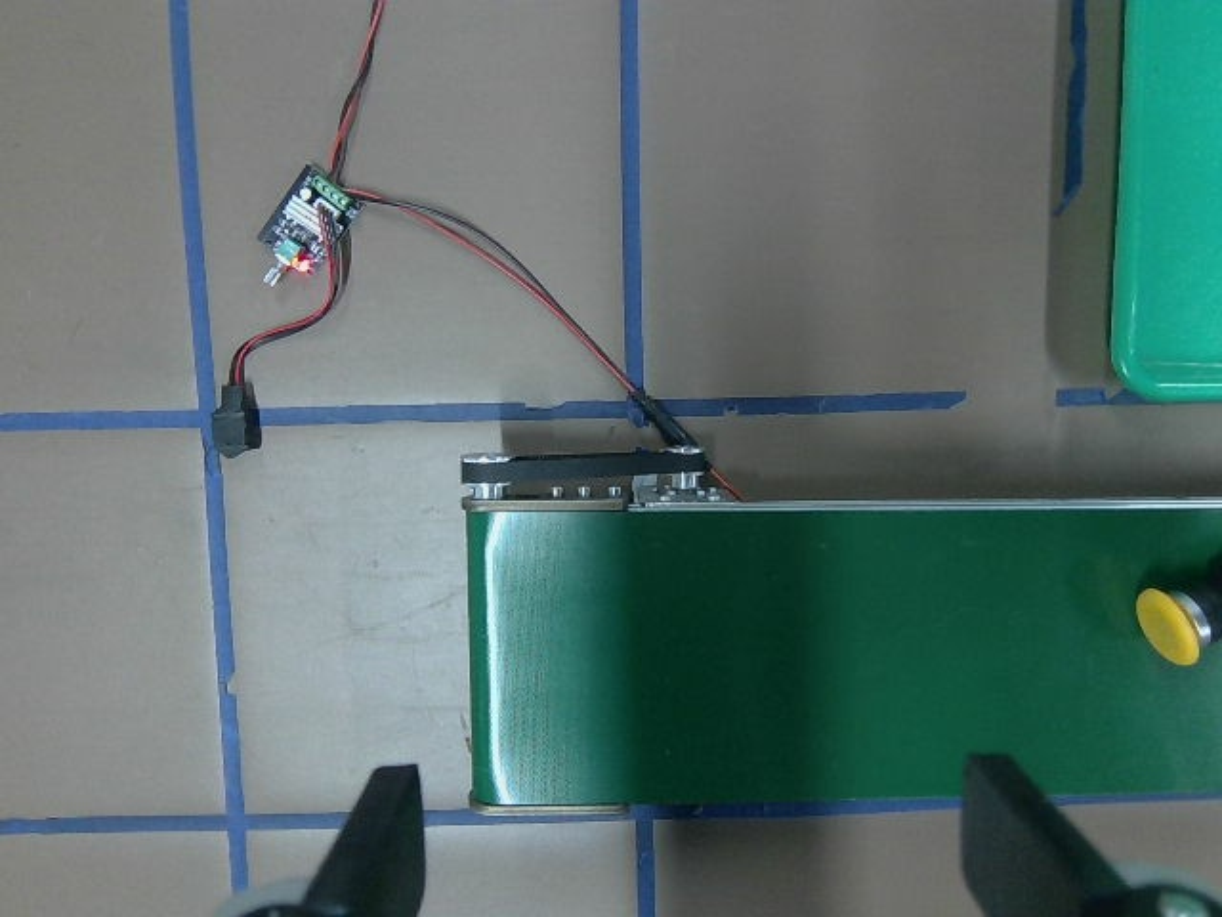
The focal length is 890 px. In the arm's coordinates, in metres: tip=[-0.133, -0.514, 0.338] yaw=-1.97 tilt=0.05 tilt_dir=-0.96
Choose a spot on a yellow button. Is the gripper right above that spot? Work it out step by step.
Yellow button: pixel (1169, 629)
Where the gripper would land: (631, 540)
Offset right in the image ~ 0.259 m
Offset up in the image ~ -0.048 m
Image right, in the arm's axes = (cos(yaw), sin(yaw)) = (cos(-1.97), sin(-1.97)) = (-0.389, -0.921)
Image up, in the arm's axes = (-sin(yaw), cos(yaw)) = (0.921, -0.389)
Move = offset right * image right + offset up * image up = 0.259 * (-0.389, -0.921) + (-0.048) * (0.921, -0.389) = (-0.145, -0.220) m
Target = tip + move = (-0.133, -0.514) + (-0.145, -0.220) = (-0.278, -0.734) m
Length of the move = sqrt((-0.145)**2 + (-0.220)**2) = 0.263 m
Lined up (within 0.02 m)? 0.263 >= 0.02, so no
